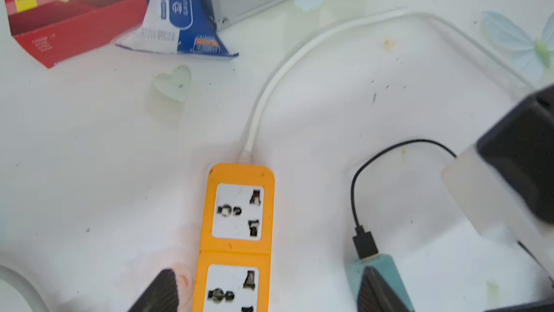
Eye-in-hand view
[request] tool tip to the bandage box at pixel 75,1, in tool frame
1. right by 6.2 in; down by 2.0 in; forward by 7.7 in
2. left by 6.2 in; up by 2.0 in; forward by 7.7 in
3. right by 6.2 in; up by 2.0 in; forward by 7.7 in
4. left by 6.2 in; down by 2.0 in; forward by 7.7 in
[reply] 2
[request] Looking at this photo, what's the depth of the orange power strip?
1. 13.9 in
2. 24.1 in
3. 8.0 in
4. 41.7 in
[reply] 3
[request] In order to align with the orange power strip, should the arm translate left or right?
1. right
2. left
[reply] 2
